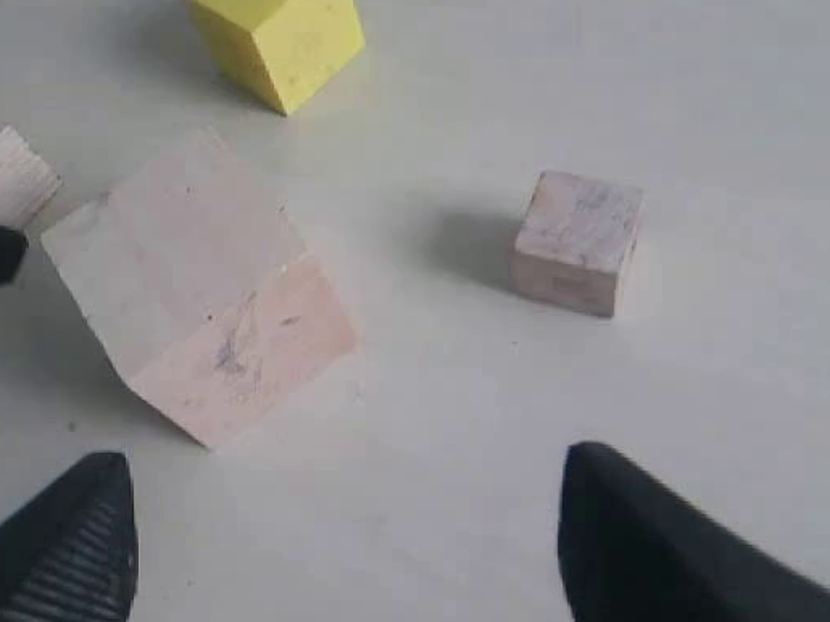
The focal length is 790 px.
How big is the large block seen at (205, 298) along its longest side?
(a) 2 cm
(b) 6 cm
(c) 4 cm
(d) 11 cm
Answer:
(d)
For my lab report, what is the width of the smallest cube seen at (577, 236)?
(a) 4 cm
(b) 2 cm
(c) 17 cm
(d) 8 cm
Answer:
(a)
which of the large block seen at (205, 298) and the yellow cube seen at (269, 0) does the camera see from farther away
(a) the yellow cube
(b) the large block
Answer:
(a)
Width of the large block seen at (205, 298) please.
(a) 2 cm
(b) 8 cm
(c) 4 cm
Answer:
(b)
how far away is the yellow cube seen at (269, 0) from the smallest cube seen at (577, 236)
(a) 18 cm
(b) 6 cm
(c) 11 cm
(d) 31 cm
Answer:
(a)
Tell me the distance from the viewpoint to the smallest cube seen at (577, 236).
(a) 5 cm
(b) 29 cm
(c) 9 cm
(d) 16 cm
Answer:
(b)
